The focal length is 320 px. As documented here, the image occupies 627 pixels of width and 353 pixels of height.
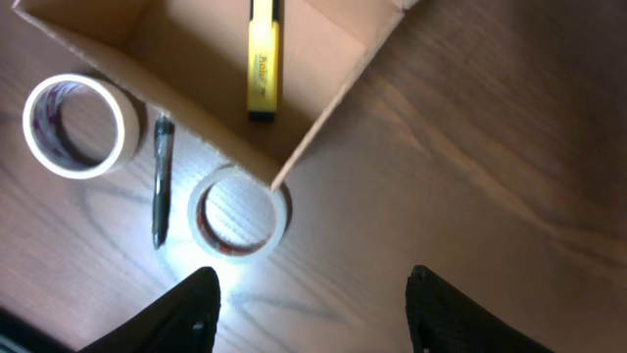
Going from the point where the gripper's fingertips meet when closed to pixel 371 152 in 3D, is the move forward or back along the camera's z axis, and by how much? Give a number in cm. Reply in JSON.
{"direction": "forward", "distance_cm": 19.8}

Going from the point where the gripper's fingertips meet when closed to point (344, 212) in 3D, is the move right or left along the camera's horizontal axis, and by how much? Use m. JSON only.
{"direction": "right", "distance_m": 0.032}

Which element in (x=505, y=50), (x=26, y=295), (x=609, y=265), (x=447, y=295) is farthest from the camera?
(x=26, y=295)

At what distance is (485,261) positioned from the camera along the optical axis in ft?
1.005

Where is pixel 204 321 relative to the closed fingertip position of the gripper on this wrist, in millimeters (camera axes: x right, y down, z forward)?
(-28, 4, -10)

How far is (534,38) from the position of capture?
0.272 metres

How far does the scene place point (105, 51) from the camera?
23.6 cm

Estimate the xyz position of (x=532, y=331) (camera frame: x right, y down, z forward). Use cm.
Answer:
(22.3, 15.8, 31.7)

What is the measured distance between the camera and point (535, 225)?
299 mm

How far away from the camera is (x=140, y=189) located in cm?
30.7

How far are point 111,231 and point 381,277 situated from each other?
273mm

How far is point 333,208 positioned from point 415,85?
134 mm

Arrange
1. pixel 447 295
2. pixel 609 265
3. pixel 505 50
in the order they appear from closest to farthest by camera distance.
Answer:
1. pixel 447 295
2. pixel 505 50
3. pixel 609 265

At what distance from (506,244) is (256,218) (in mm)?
242

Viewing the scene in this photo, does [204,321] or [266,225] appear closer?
[204,321]

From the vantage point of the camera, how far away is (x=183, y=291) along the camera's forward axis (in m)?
0.075

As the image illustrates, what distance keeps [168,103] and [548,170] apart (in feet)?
1.083

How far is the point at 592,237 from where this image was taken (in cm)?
29.9

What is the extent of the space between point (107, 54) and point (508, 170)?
350 mm

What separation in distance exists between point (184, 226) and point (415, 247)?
0.743 feet

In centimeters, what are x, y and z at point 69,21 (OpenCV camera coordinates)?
(-16.8, -10.7, 21.9)

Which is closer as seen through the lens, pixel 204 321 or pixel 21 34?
pixel 204 321

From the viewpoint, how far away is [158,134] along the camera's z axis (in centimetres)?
29.6

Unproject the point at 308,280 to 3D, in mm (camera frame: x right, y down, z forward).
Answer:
(-2, 105, 316)

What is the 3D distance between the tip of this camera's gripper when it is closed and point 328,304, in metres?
0.245

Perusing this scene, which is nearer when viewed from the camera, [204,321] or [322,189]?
[204,321]

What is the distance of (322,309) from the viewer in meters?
0.321
